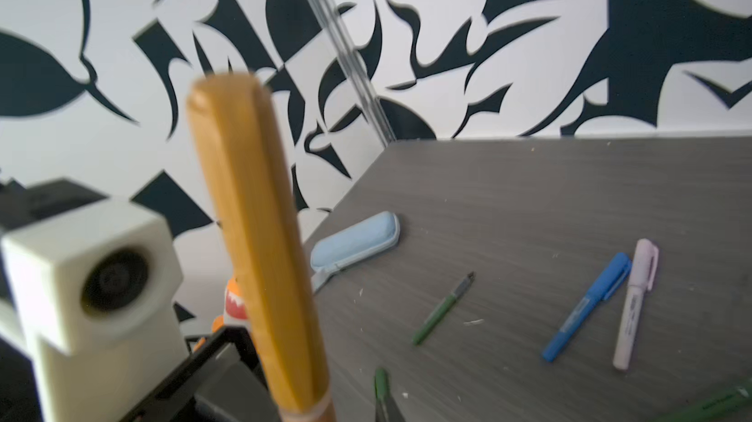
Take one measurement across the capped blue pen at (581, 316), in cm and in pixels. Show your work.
Real size: about 13.9 cm
Endpoints: (547, 361), (628, 256)
Size in pixels = sqrt((628 - 547)^2 + (361 - 256)^2) = 133 px
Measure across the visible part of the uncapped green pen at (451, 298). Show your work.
Real size: about 12.4 cm
Endpoints: (412, 344), (474, 273)
Size in pixels = sqrt((474 - 412)^2 + (344 - 273)^2) = 94 px
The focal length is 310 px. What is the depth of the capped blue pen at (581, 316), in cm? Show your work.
Depth = focal length * real size / size in pixels = 310 * 13.9 / 133 = 32.4 cm
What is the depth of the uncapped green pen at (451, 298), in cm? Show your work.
Depth = focal length * real size / size in pixels = 310 * 12.4 / 94 = 40.9 cm
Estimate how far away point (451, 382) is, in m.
0.346
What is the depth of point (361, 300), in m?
0.505
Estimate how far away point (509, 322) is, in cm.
35.4
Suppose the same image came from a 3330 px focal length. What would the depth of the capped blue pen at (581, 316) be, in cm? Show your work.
Depth = focal length * real size / size in pixels = 3330 * 13.9 / 133 = 348.0 cm
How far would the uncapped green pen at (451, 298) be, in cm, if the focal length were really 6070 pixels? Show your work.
Depth = focal length * real size / size in pixels = 6070 * 12.4 / 94 = 800.7 cm
